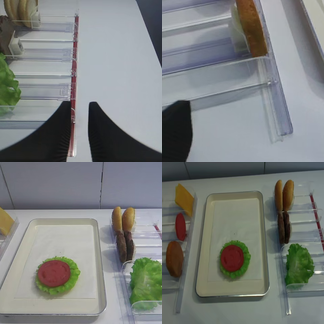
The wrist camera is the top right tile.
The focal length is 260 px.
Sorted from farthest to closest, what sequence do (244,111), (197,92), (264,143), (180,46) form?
1. (180,46)
2. (197,92)
3. (244,111)
4. (264,143)

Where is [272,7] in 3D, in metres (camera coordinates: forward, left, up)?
(0.371, -0.043, 0.107)

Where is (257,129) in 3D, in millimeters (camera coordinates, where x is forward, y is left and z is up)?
(288, -16, -52)

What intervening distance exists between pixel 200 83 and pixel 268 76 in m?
0.084

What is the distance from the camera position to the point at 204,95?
1.050 feet

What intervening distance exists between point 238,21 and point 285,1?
129mm

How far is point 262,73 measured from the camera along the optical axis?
0.321m

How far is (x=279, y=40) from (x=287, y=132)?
12.5cm

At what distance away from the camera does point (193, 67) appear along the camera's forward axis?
34.2cm

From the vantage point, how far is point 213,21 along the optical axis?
375 mm

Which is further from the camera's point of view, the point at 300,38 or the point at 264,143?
the point at 300,38

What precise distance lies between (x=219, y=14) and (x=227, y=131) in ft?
0.578

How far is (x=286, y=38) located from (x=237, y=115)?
0.401 feet

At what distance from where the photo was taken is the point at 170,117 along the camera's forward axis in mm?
102

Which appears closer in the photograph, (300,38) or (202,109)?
(202,109)

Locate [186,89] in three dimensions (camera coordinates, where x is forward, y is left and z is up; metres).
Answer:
(0.328, 0.068, -0.010)

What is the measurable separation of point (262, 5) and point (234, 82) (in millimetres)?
131

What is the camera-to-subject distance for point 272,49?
0.336 metres

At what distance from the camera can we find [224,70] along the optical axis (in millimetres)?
332

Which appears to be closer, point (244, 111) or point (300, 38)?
point (244, 111)

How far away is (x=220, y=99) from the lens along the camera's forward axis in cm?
31.4

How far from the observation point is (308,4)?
0.359 meters

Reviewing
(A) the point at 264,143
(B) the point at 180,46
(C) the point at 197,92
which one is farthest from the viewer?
(B) the point at 180,46
